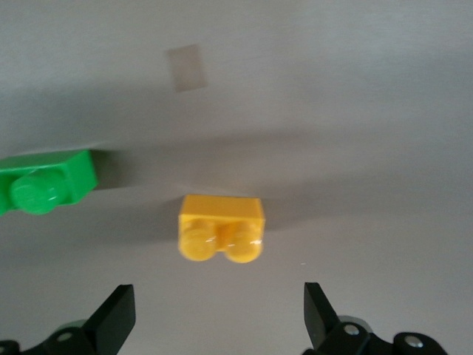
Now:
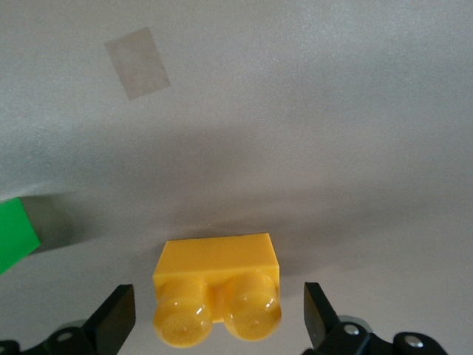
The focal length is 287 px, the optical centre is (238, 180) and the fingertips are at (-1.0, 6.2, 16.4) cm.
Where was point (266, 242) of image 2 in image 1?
[257, 203]
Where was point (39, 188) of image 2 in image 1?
[104, 144]
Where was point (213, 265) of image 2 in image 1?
[219, 213]
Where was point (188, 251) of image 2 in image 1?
[201, 202]
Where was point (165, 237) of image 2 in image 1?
[187, 191]
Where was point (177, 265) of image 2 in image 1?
[194, 210]
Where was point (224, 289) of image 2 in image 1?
[225, 229]
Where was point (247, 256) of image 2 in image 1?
[243, 211]
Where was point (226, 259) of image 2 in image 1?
[228, 211]
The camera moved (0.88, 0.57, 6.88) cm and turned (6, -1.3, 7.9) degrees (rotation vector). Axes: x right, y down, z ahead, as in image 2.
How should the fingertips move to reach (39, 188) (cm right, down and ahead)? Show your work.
In image 1: (104, 144)
Lens distortion: small
Corrected for the turn = (104, 144) rotated by (-6, 1.3, -7.9) degrees = (111, 192)
Shift in x = 111 - 39 = 72 px
Pixels from centre = 111 - 238 = -127 px
Depth = (focal length · move right - pixels from centre · move ahead) / shift = (287 · 0.88 - (-127) · 6.88) / 72 = (252.56 - (-873.76)) / 72 = 1126.32 / 72 = 15.6 cm
Right of the camera = (x - centre x) · depth / focal length = (39 - 238) · 15.6 / 287 = -10.8 cm
Down from the camera = (y - centre y) · depth / focal length = (188 - 180) · 15.6 / 287 = 0.4 cm
From the fingertips = (right, down, depth) - fingertips = (-10.8, 0.4, 15.6) - (-1.0, 6.2, 16.4) = (-9.8, -5.8, -0.8) cm
Would closing now pinch that exact spot? no
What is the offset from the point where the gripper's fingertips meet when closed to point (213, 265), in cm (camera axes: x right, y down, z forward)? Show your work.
In image 1: (219, 213)
Lens distortion: small
Corrected for the turn = (219, 213) rotated by (-6, 1.3, -7.9) degrees = (232, 246)
Shift in x = 232 - 213 = 19 px
Pixels from centre = 232 - 238 = -6 px
Depth = (focal length · move right - pixels from centre · move ahead) / shift = (287 · 0.88 - (-6) · 6.88) / 19 = (252.56 - (-41.28)) / 19 = 293.84 / 19 = 15.5 cm
Right of the camera = (x - centre x) · depth / focal length = (213 - 238) · 15.5 / 287 = -1.4 cm
Down from the camera = (y - centre y) · depth / focal length = (265 - 180) · 15.5 / 287 = 4.6 cm
From the fingertips = (right, down, depth) - fingertips = (-1.4, 4.6, 15.5) - (-1.0, 6.2, 16.4) = (-0.4, -1.6, -0.9) cm
Would closing now pinch that exact spot? maybe
